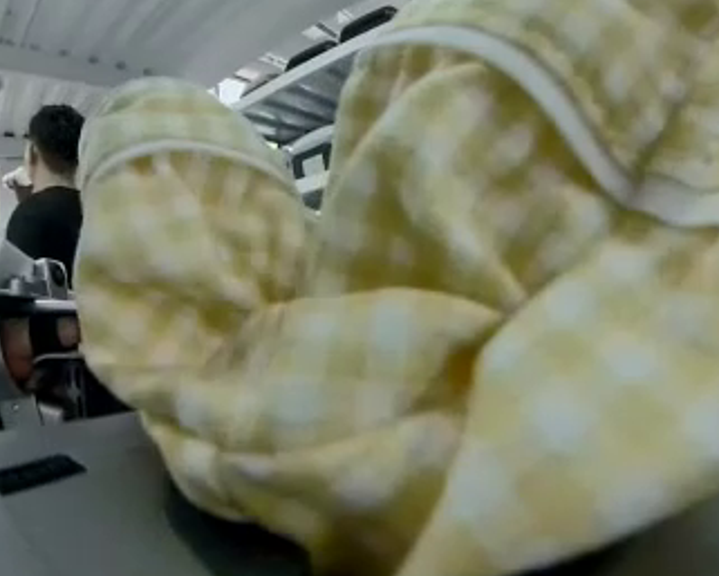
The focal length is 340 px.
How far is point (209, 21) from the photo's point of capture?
6.283ft

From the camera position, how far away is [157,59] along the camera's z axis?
7.432ft

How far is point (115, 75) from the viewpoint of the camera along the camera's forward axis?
2.25 metres

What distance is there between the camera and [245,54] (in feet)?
6.69

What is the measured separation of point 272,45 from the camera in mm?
1921

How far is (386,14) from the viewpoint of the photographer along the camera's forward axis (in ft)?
3.34

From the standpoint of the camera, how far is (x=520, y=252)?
0.06 meters

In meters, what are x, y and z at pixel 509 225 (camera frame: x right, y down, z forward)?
(0.030, -0.012, 0.063)

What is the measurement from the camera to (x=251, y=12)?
1.82 metres

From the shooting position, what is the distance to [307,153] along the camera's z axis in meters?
1.36

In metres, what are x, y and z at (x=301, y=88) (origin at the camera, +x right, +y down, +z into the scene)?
(-0.266, -0.807, 1.245)
